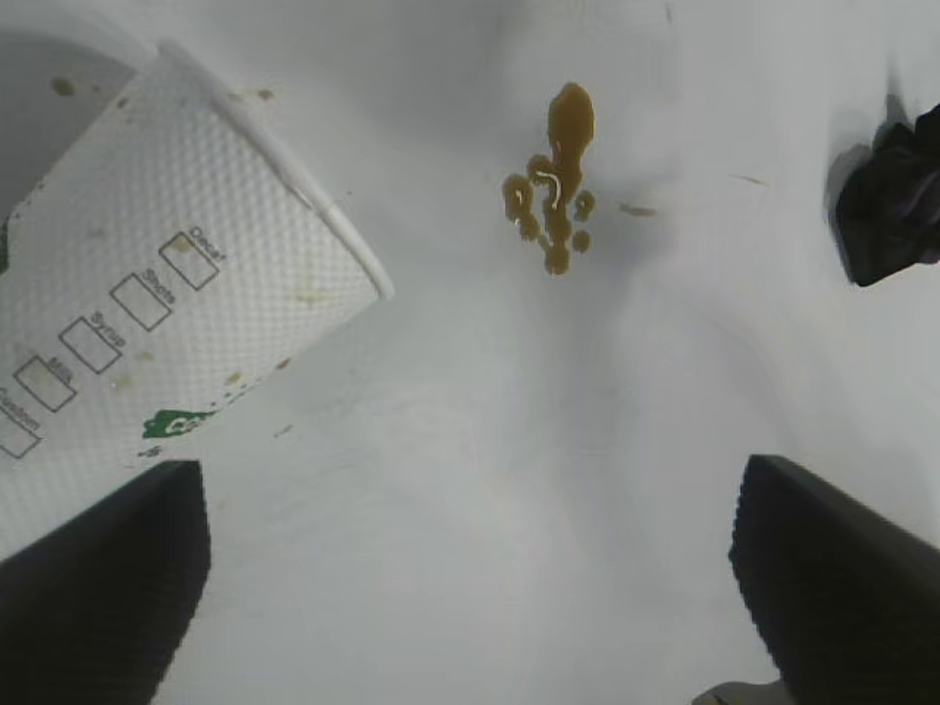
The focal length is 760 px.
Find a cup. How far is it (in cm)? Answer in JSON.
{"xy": [162, 279], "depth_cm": 16.6}
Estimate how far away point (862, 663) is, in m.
0.090
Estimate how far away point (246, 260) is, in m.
0.170
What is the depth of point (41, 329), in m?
0.163
